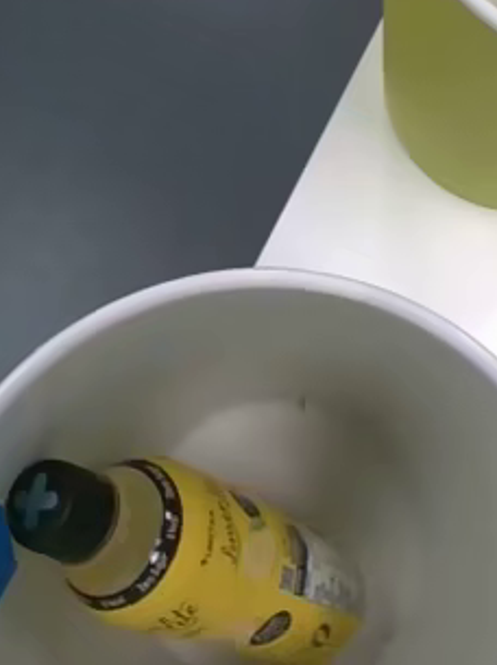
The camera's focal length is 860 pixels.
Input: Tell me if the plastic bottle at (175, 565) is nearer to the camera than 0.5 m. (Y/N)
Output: Y
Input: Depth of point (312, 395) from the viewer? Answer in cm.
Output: 40.7
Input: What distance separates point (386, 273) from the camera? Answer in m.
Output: 0.496
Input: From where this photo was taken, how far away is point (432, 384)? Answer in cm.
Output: 30.1
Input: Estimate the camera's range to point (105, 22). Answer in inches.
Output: 54.4
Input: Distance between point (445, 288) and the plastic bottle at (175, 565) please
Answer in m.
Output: 0.266
